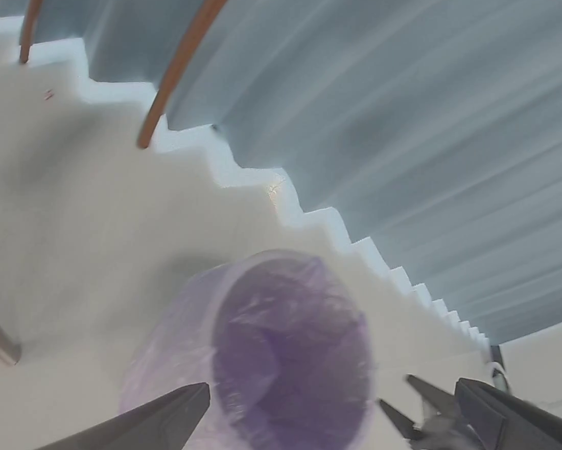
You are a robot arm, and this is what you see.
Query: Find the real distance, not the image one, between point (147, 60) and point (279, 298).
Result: Approx. 54.0 centimetres.
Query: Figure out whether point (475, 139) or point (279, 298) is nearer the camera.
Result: Point (279, 298).
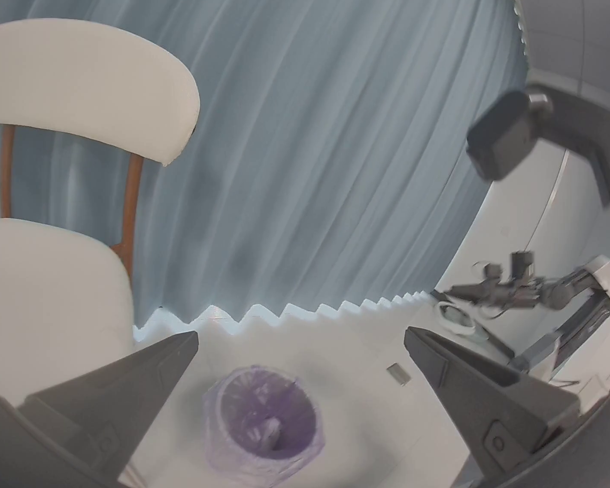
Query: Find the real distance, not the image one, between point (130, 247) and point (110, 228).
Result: Approx. 14.4 centimetres.
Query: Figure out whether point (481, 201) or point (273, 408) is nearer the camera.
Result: Point (273, 408).
